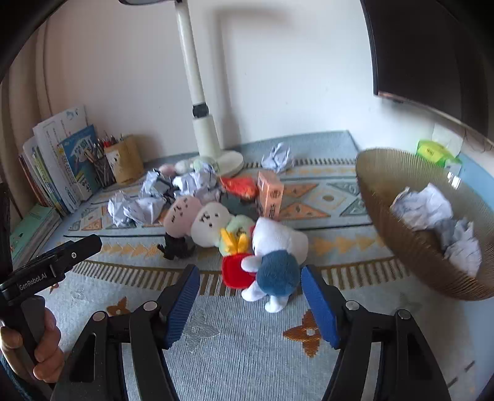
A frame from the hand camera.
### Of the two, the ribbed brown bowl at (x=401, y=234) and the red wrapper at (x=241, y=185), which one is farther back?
The red wrapper is farther.

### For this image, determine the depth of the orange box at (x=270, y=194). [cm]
About 21.5 cm from the camera.

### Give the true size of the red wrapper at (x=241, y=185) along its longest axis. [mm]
I make the red wrapper at (x=241, y=185) about 47 mm.

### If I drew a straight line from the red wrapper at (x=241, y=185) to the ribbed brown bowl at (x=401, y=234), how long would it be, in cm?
Close to 18.9 cm.

